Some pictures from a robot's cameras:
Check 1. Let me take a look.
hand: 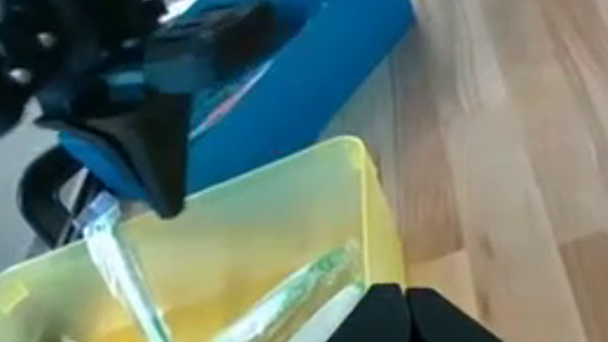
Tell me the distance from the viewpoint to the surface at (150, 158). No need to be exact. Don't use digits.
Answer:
thirty-seven centimetres
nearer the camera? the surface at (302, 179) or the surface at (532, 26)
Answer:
the surface at (302, 179)
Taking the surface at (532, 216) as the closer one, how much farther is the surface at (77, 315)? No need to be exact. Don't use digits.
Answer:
ten centimetres
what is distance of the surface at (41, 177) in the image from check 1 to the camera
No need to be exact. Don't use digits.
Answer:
sixty-three centimetres
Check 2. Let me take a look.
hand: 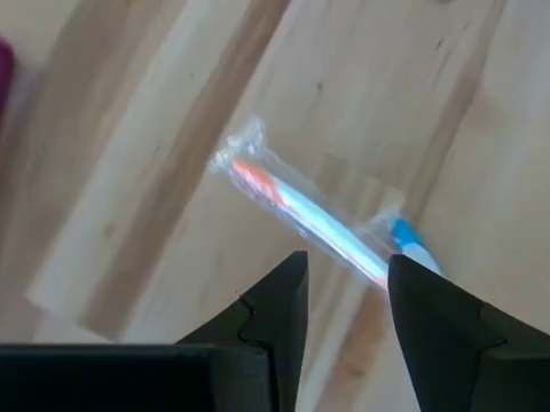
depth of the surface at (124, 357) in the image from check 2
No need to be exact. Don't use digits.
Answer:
four centimetres
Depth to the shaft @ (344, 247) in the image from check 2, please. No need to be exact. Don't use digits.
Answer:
sixteen centimetres
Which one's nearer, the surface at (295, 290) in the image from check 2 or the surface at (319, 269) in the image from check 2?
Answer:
the surface at (295, 290) in the image from check 2
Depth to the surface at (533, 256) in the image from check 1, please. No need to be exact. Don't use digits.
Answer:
thirty-six centimetres
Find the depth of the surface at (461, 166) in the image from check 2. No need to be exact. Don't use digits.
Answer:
seventeen centimetres
